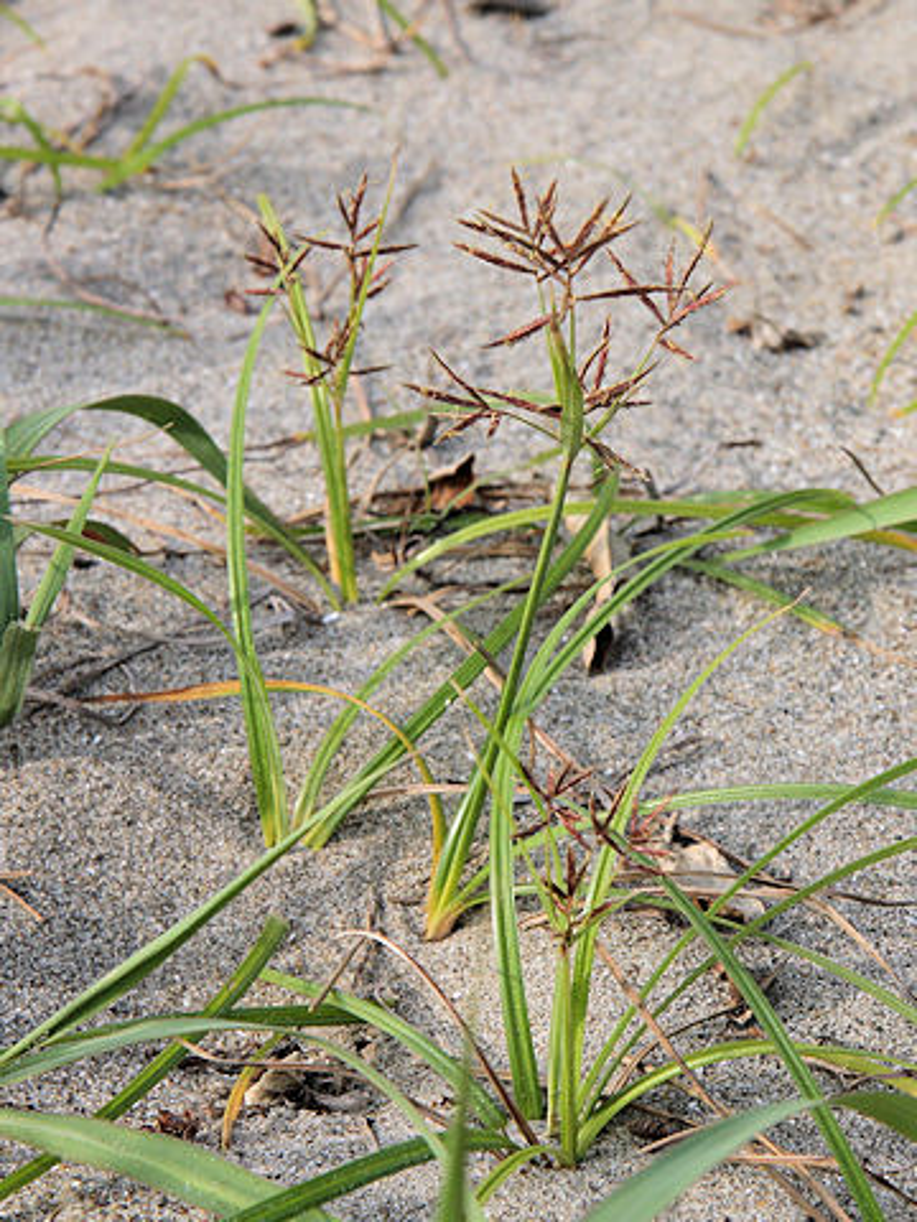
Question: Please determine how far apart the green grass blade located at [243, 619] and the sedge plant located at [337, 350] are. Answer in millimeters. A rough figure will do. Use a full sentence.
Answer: As the crow flies, the green grass blade located at [243, 619] to the sedge plant located at [337, 350] is 100 mm.

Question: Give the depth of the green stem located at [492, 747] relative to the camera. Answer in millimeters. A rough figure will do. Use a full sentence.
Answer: Judging by eye, the green stem located at [492, 747] is 695 mm from the camera.

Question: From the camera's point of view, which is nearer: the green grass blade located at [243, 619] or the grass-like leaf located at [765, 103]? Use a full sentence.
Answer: Looking at the green grass blade located at [243, 619] and the grass-like leaf located at [765, 103], what sits nearer the lens is the green grass blade.

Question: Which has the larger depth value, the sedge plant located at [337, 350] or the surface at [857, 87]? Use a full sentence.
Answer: Of the sedge plant located at [337, 350] and the surface at [857, 87], the more remote from the camera is the surface at [857, 87].

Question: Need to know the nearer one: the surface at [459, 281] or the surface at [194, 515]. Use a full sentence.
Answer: Of the surface at [459, 281] and the surface at [194, 515], the shallower in depth is the surface at [194, 515].

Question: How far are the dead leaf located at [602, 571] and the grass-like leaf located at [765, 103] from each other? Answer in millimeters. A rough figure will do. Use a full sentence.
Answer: The direct distance between the dead leaf located at [602, 571] and the grass-like leaf located at [765, 103] works out to 413 mm.

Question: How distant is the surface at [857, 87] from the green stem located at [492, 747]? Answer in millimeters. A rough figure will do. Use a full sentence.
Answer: The real-world distance between the green stem located at [492, 747] and the surface at [857, 87] is approximately 684 mm.

